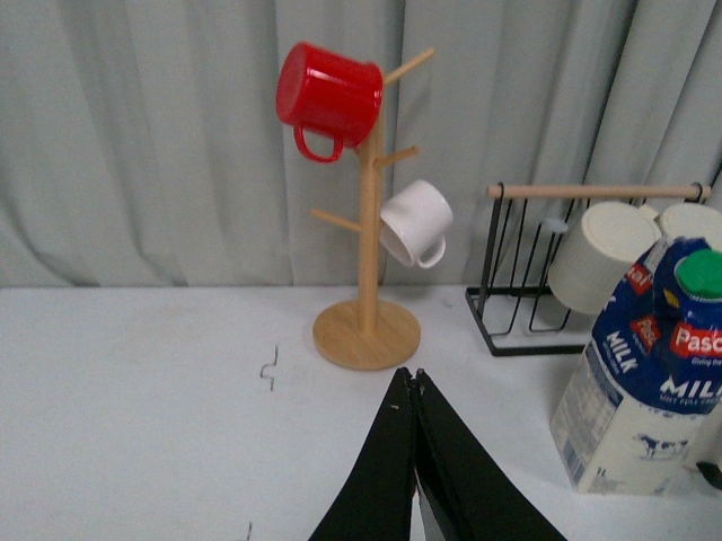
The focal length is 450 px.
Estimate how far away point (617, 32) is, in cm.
45.9
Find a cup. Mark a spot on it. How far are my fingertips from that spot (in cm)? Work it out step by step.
Where the fingertips would meet: at (400, 372), depth ≈ 10.2 cm
Cup: at (329, 92), depth ≈ 35.0 cm
Forward = object depth - fingertip depth = 35.0 - 10.2 = 24.8 cm
Right of the fingertips ≈ -3.3 cm
Down from the fingertips ≈ -16.5 cm
Total distance = √(forward² + right² + down²) = √(24.8² + (-3.3)² + (-16.5)²) = 30.0 cm
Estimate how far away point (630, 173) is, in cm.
53.8
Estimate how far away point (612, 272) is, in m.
0.426
